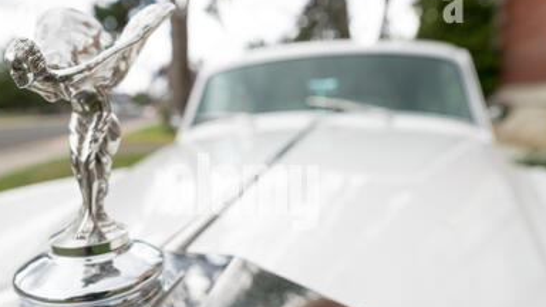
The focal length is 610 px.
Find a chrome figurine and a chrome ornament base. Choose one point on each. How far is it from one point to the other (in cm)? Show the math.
Chrome figurine: pixel (93, 117), depth ≈ 24.1 cm
Chrome ornament base: pixel (94, 297), depth ≈ 22.5 cm
Gap across the image ≈ 6.9 cm
Depth gap = 24.1 - 22.5 = 1.6 cm
Straight-line distance = √(gap across the image² + depth gap²) = √(6.9² + 1.6²) = 7.1 cm
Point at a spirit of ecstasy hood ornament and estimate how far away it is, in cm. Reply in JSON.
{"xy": [93, 242], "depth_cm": 23.7}
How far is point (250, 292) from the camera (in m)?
0.25
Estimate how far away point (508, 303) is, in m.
0.27
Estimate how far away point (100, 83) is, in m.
0.24
